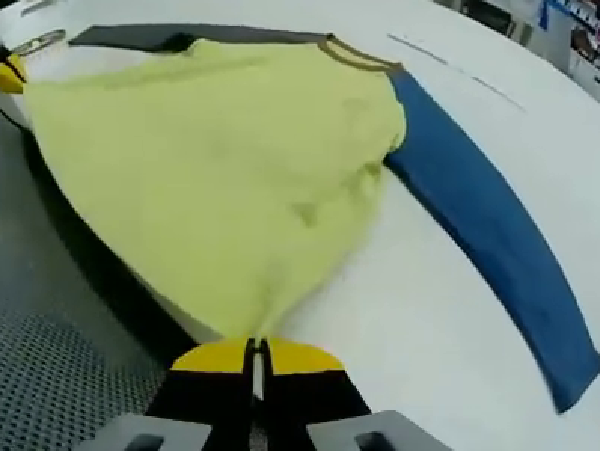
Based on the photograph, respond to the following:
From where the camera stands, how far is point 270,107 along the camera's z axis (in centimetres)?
30.1

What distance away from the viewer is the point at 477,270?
228 millimetres

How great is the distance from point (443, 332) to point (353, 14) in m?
0.639

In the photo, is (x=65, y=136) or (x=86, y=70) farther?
(x=86, y=70)

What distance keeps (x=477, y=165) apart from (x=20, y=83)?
0.506 m

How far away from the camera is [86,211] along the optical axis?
0.181 meters

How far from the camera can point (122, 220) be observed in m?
0.185

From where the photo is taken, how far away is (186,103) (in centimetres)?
28.2

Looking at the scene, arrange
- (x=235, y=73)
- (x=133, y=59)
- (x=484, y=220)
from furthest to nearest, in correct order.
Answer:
(x=133, y=59), (x=235, y=73), (x=484, y=220)

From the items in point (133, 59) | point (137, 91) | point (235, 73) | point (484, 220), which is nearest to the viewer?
point (484, 220)

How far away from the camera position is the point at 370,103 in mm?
336

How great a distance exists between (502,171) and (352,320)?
262mm

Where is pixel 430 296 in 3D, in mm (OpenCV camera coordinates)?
(94, 51, 211)

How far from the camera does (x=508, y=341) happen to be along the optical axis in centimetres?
19.3

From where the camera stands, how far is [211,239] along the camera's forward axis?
19.2cm

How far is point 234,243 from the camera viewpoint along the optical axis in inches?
7.63

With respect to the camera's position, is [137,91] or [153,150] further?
[137,91]

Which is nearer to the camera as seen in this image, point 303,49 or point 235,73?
point 235,73

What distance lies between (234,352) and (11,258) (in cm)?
21.2

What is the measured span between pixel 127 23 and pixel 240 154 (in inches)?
18.93

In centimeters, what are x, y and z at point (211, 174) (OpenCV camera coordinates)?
(-6.5, -3.8, 22.8)

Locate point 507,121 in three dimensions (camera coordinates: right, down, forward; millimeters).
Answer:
(316, -145, 386)

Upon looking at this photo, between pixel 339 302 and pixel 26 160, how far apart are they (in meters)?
0.323
